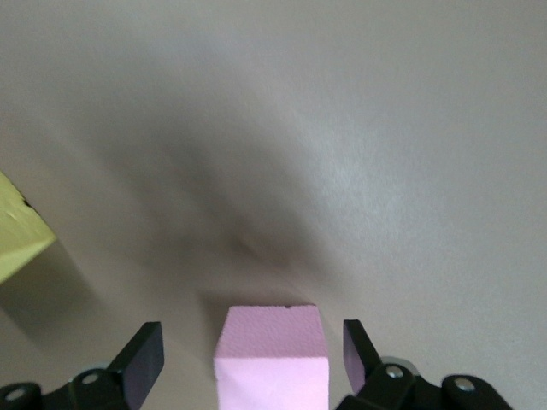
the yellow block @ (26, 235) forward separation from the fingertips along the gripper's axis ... 43 mm
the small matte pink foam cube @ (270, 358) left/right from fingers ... 8 mm to the right
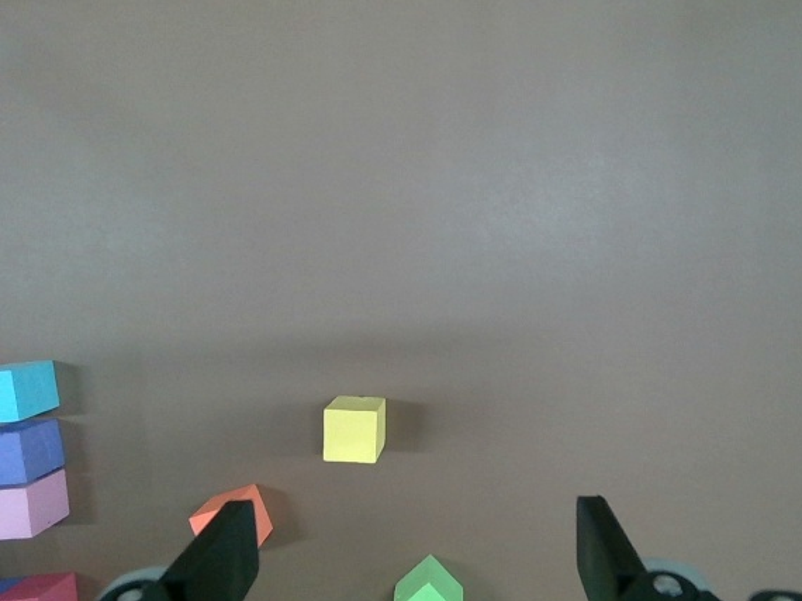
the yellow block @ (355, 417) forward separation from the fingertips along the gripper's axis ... 423 mm
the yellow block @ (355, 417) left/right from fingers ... 93 mm to the left
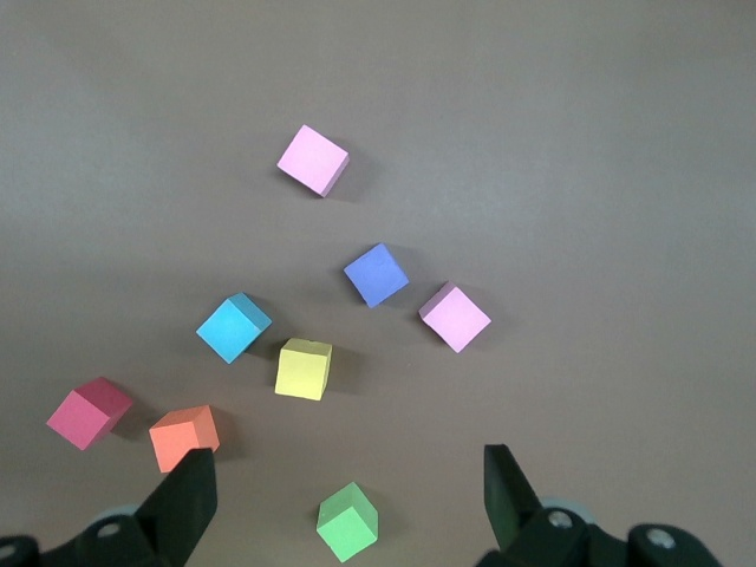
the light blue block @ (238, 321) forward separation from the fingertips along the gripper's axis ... 401 mm
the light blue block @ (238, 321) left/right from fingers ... 162 mm to the left
